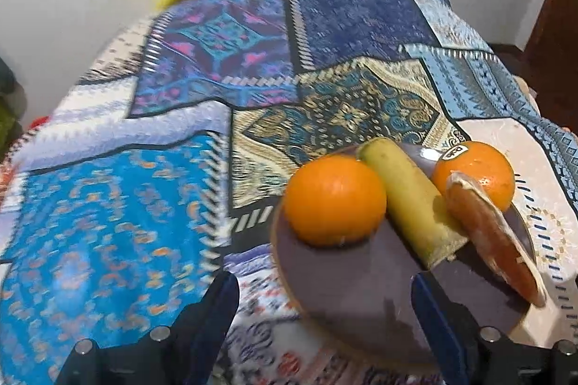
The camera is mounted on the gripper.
| the small orange at (334, 197) width | 6.3 cm |
| more distant of the patchwork cloth / the dark plate | The patchwork cloth |
